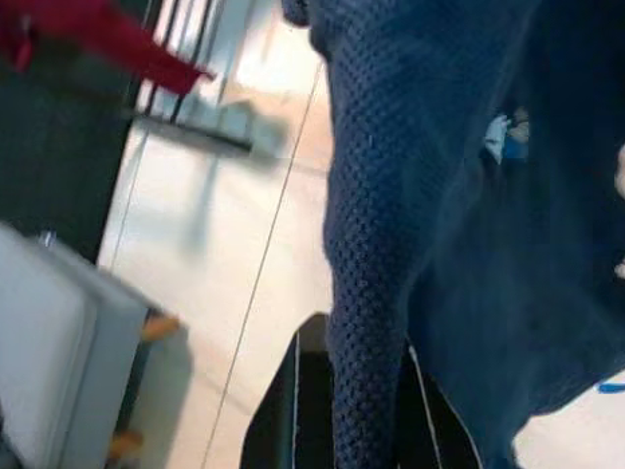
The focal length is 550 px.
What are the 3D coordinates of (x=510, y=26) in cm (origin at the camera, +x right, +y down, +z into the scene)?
(3.3, -3.5, 9.1)

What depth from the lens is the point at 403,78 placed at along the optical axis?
0.075 m

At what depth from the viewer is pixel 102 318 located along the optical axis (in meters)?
1.077

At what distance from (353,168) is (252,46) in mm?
1255

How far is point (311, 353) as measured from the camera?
79 millimetres

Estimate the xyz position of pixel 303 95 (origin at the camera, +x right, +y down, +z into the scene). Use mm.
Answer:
(-21, -294, 1145)

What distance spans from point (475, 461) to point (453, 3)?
0.064m

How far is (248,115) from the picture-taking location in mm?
1219

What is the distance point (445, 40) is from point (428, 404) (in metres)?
0.052

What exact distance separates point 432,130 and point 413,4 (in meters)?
0.019

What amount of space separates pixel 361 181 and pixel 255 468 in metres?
0.038

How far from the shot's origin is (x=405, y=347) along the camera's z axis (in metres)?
0.078

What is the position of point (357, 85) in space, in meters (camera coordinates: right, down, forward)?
(0.006, -0.021, 0.075)

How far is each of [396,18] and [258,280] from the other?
110.4 centimetres

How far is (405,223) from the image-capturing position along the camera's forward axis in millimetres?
70

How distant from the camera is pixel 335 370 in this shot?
7.3 cm

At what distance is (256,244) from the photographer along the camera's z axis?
3.855 feet

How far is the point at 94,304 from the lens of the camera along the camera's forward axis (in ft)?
3.474
